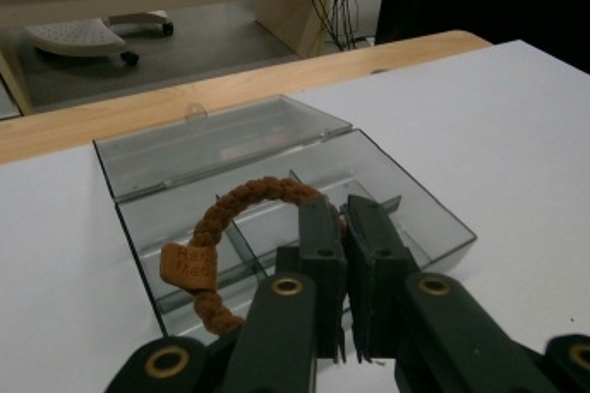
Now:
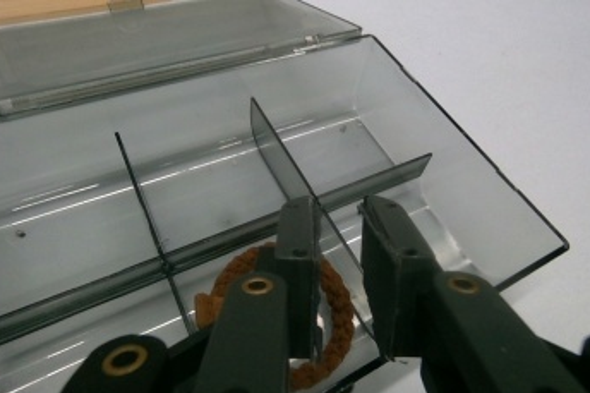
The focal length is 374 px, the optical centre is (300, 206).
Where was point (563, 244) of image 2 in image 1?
[473, 236]
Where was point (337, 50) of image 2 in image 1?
[338, 139]
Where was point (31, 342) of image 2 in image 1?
[181, 313]
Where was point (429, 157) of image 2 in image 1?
[400, 197]
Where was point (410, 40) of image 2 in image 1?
[384, 124]
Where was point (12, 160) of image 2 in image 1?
[162, 213]
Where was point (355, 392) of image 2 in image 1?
hidden
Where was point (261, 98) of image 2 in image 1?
[296, 170]
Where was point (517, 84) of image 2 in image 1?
[459, 149]
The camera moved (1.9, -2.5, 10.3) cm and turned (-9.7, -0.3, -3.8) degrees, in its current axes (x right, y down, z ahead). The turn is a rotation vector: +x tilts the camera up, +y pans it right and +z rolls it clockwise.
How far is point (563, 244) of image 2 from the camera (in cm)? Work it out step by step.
In image 1: (473, 236)
Lens distortion: small
Without the rotation = (473, 236) rotated by (9.7, 0.3, 3.8) degrees = (475, 184)
Shift in x = 475 - 563 = -88 px
Pixels from centre = 475 - 300 = 175 px
Depth = (focal length · move right - pixels from centre · move ahead) / shift = (374 · 1.9 - 175 · 10.3) / (-88) = (710.6 - 1802.5) / (-88) = -1091.9 / (-88) = 12.4 cm
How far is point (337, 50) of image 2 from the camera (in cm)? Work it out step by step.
In image 1: (338, 139)
Lens distortion: small
Without the rotation = (338, 139) rotated by (9.7, 0.3, 3.8) degrees = (349, 74)
Shift in y = 74 - 50 = 24 px
Pixels from centre = 74 - 206 = -132 px
Depth = (focal length · move down - pixels from centre · move ahead) / shift = (374 · (-2.5) - (-132) · 10.3) / 24 = (-935 - (-1359.6)) / 24 = 424.6 / 24 = 17.7 cm
